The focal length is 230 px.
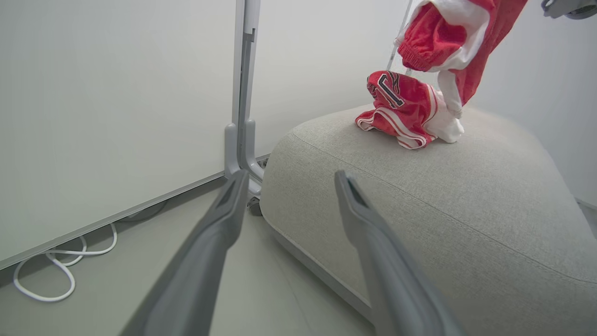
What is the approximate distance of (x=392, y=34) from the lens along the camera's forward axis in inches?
50.66

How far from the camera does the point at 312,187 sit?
0.417 m

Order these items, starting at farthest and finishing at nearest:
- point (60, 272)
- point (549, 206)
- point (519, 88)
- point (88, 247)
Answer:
1. point (519, 88)
2. point (88, 247)
3. point (60, 272)
4. point (549, 206)

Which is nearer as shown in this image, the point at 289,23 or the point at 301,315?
the point at 301,315

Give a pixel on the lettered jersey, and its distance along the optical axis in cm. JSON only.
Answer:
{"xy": [396, 105], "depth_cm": 37.8}

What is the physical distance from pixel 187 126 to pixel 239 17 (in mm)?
302

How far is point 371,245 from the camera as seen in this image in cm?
6.3

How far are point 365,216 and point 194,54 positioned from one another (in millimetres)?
573

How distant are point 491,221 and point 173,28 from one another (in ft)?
2.093

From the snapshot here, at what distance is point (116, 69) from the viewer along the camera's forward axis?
1.353ft

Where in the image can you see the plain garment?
[448, 32]

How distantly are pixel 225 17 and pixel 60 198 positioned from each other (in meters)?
0.516

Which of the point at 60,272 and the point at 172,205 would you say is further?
the point at 172,205

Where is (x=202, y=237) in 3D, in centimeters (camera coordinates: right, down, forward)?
(-3.0, 2.4, 7.2)

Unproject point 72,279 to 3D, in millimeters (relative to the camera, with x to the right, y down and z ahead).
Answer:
(-476, 251, 451)

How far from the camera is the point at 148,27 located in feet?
1.389

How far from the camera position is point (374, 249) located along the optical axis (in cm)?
6.2

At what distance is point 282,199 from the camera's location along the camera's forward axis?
1.572 feet

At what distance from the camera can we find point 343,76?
108.2 cm
